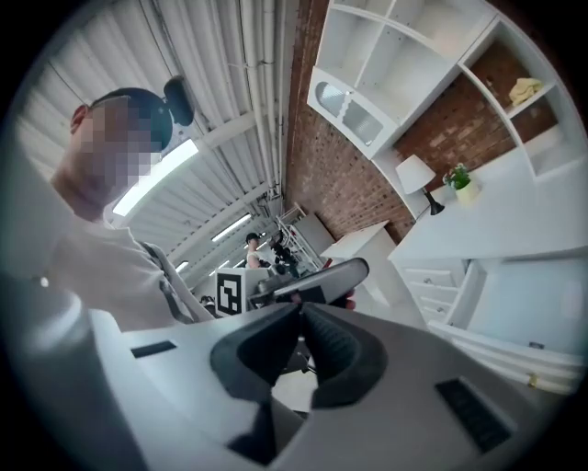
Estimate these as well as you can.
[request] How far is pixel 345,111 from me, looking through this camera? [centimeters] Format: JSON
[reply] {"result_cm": 66}
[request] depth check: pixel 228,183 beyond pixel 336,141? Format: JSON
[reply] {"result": true}
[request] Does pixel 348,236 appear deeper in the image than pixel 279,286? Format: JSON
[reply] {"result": true}
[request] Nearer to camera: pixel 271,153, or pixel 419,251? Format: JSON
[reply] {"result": "pixel 419,251"}
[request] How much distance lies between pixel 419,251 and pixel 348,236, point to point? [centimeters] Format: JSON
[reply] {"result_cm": 154}
